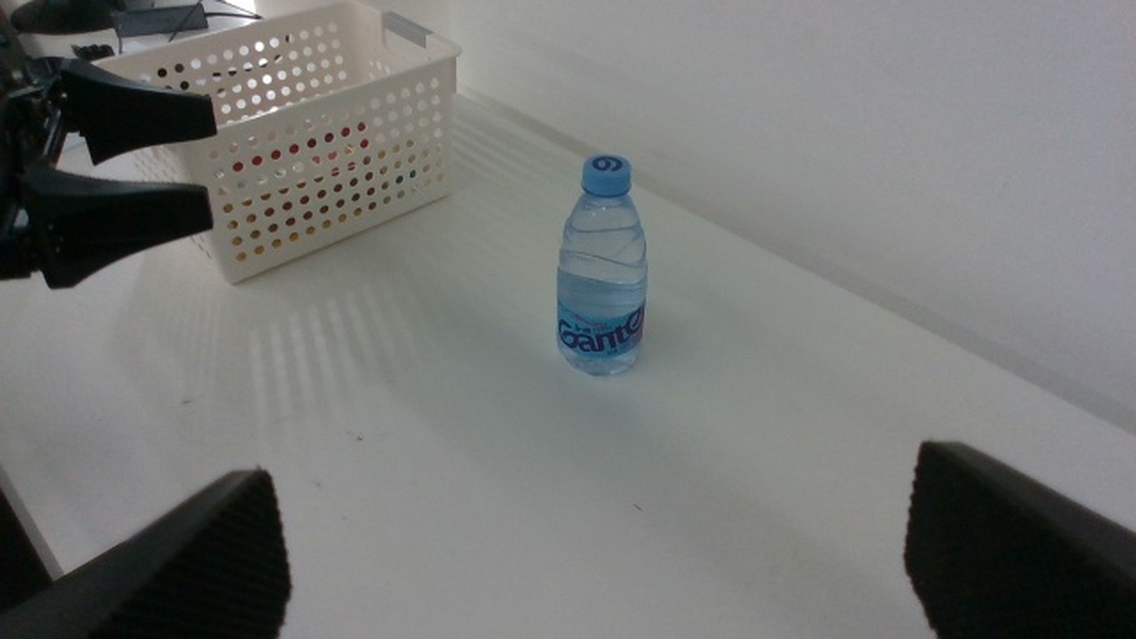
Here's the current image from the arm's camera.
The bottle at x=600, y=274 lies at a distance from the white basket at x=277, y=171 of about 285 mm.
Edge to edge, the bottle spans 60 mm.
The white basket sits 641 mm from the camera.
